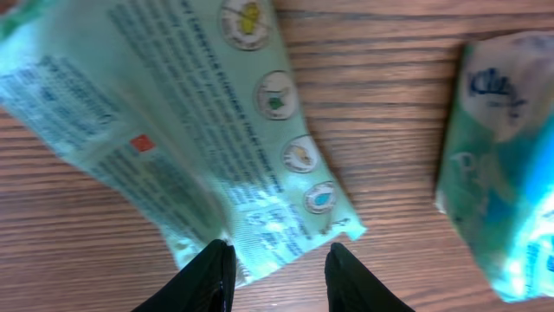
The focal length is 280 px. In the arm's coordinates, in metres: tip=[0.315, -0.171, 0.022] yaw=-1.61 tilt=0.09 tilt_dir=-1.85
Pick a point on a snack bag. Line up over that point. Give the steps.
Snack bag: pixel (495, 195)
Spot straight below the gripper: (273, 239)
Gap right in the picture ≈ 0.068 m
Gap up in the picture ≈ 0.025 m
Picture right, in the arm's axes = (cos(yaw), sin(yaw)) = (cos(-1.61), sin(-1.61)) = (-0.039, -0.999)
Picture up, in the arm's axes = (-sin(yaw), cos(yaw)) = (0.999, -0.039)
Move = gap right × picture right + gap up × picture up = 0.068 × (-0.039, -0.999) + 0.025 × (0.999, -0.039) = (0.022, -0.069) m
Goal = tip + move = (0.315, -0.171) + (0.022, -0.069) = (0.337, -0.240) m
Length of the move = √(0.022² + (-0.069)²) = 0.072 m
Lined up before moving (within 0.02 m)? 0.072 ≥ 0.02, so no
